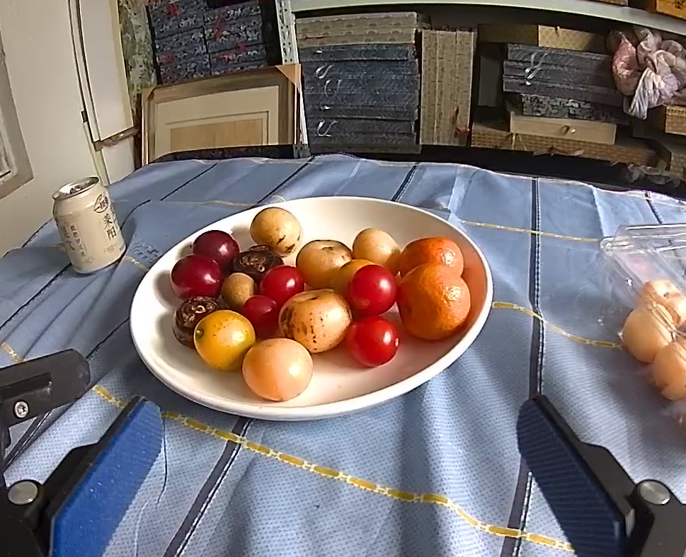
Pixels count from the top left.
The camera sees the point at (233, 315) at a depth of 0.258 metres.
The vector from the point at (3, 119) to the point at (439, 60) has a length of 1.454 metres.
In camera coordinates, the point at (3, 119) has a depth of 1.044 metres.
